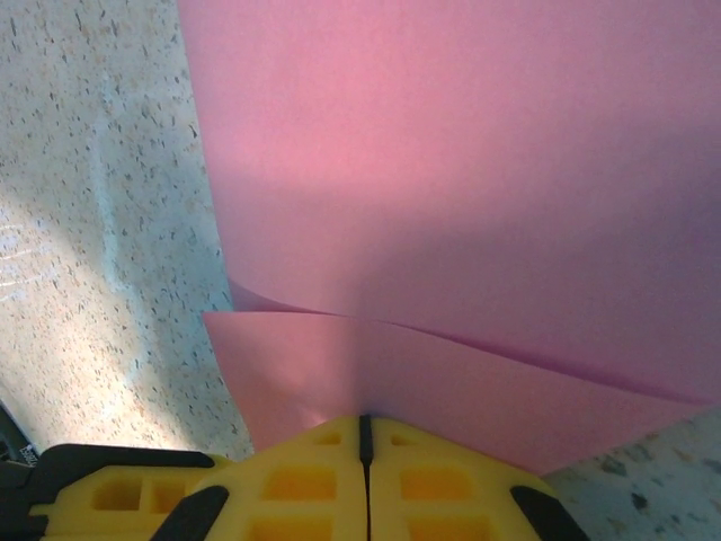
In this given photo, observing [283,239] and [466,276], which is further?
[283,239]

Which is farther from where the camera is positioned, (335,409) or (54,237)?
(54,237)

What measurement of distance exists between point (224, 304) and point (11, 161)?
0.501 ft

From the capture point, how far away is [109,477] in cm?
10.2

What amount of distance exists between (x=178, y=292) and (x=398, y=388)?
0.077 metres

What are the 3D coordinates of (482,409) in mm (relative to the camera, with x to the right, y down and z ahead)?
(20, 23, 74)

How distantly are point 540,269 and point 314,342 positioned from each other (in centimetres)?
5.2

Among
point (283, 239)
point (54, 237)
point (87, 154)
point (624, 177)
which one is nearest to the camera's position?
point (624, 177)

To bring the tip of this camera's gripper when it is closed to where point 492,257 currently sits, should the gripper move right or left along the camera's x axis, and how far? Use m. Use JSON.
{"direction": "right", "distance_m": 0.018}

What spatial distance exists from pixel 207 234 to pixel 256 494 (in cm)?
7.0

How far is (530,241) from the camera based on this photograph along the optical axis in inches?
2.44

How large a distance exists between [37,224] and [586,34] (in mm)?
223

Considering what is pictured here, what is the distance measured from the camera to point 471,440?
0.077 meters

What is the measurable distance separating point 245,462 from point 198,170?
7.0 cm

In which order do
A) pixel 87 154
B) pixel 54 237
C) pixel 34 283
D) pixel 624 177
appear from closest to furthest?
1. pixel 624 177
2. pixel 87 154
3. pixel 54 237
4. pixel 34 283

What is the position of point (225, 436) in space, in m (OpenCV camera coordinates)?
(-0.042, 0.050, 0.137)

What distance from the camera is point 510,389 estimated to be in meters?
0.070

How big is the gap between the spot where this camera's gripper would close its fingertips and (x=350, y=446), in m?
0.019

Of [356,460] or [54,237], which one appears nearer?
[356,460]

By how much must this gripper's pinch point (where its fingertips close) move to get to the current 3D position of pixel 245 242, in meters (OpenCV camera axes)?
(-0.029, -0.042, 0.010)

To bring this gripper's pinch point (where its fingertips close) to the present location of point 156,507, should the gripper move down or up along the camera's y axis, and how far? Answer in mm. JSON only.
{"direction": "down", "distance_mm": 19}

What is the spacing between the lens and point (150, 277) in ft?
0.455

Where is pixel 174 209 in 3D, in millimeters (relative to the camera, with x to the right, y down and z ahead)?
(-51, -18, 119)

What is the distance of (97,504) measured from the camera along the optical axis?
97 millimetres

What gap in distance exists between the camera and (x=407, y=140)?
6.9 cm

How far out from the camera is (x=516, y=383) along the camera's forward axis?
0.226ft

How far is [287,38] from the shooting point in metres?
0.079
